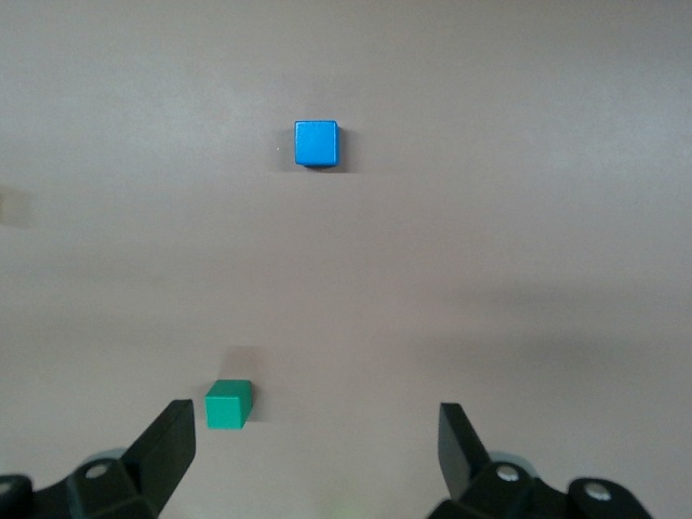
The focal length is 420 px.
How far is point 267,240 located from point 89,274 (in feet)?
0.857

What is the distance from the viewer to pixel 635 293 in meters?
0.554

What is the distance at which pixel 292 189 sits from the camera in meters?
0.549

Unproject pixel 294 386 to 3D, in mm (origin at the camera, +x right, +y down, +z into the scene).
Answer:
(-78, 180, 602)

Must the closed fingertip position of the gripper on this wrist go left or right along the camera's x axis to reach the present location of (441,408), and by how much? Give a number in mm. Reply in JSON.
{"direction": "right", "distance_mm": 43}

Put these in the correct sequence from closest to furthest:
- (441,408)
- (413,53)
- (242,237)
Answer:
(441,408) < (413,53) < (242,237)

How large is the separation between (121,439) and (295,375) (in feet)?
0.960

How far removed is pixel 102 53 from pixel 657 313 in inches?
31.61

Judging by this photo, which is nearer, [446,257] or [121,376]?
[446,257]

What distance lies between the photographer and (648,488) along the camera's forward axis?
1.994ft

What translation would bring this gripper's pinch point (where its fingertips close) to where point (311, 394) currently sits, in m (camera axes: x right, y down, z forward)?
(-0.042, 0.132, 0.439)

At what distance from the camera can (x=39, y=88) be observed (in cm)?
53.8

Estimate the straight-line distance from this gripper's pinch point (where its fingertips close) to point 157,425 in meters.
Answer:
0.061

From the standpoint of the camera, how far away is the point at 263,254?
56.7cm

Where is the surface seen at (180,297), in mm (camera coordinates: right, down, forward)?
(-236, 51, 584)

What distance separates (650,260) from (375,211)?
1.204 ft

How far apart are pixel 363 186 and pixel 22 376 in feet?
1.902

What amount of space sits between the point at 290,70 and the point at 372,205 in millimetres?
198

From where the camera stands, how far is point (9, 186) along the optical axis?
56.5 cm

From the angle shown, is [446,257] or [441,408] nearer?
[441,408]

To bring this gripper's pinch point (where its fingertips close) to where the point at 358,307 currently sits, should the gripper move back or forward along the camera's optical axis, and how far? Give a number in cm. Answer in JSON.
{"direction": "forward", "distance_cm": 41.1}

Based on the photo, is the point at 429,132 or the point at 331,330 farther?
the point at 331,330

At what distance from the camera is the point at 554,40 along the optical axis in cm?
50.1

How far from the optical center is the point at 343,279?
0.568m

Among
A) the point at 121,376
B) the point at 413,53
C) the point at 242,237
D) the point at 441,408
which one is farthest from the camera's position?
the point at 121,376

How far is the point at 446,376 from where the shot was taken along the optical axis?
58.8cm

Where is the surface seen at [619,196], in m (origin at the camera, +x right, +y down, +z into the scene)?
(0.346, -0.083, 0.531)
